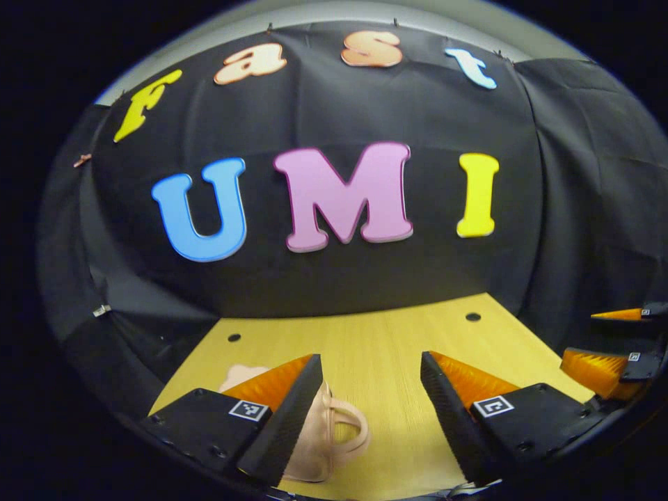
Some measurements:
range the yellow worktop at (382, 341) to point (514, 112): 90.3 cm
depth of point (426, 257): 60.5 cm
the yellow worktop at (382, 341) camera depth: 57.0 cm
depth to point (526, 163): 42.6 cm
viewer distance to point (514, 112): 37.8 cm
point (438, 243) distance from point (273, 275): 49.8 cm
farther of point (186, 289) and point (483, 320): Point (186, 289)
